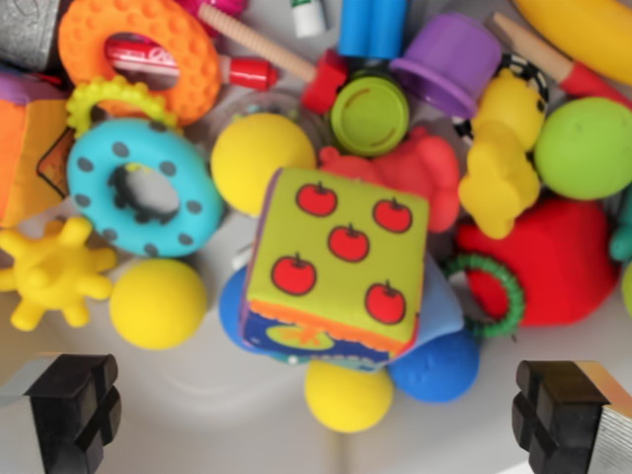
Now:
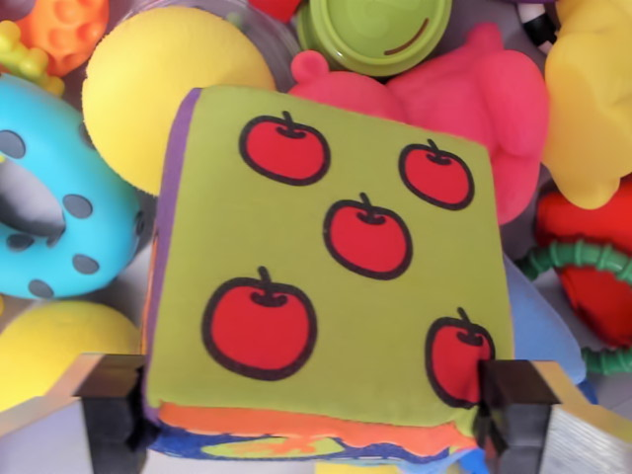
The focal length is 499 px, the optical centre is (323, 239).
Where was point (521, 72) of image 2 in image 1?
[442, 161]
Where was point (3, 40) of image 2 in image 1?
[161, 109]
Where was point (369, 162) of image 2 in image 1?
[357, 206]
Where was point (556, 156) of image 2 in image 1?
[460, 206]
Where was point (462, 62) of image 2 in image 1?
[414, 150]
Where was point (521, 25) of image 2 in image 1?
[452, 125]
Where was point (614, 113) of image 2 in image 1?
[484, 189]
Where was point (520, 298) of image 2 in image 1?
[432, 281]
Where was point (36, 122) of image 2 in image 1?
[178, 159]
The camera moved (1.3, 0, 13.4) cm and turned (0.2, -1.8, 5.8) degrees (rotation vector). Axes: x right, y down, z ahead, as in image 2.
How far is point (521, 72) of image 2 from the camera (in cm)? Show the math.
In image 1: (442, 161)
Lens distortion: small
Without the rotation = (442, 161) rotated by (-0.2, 1.8, -5.8) degrees = (450, 150)
Shift in y = 150 - 72 = 78 px
Pixels from centre = 150 - 239 = -89 px
Depth = (focal length * move down - pixels from centre * move ahead) / shift = (499 * 0 - (-89) * 13.4) / 78 = (0 - (-1192.6)) / 78 = 1192.6 / 78 = 15.3 cm
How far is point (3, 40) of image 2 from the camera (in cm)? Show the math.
In image 1: (161, 109)
Lens distortion: small
Without the rotation = (161, 109) rotated by (-0.2, 1.8, -5.8) degrees = (166, 128)
Shift in x = 166 - 3 = 163 px
Pixels from centre = 166 - 323 = -157 px
Depth = (focal length * move right - pixels from centre * move ahead) / shift = (499 * 1.3 - (-157) * 13.4) / 163 = (648.7 - (-2103.8)) / 163 = 2752.5 / 163 = 16.9 cm
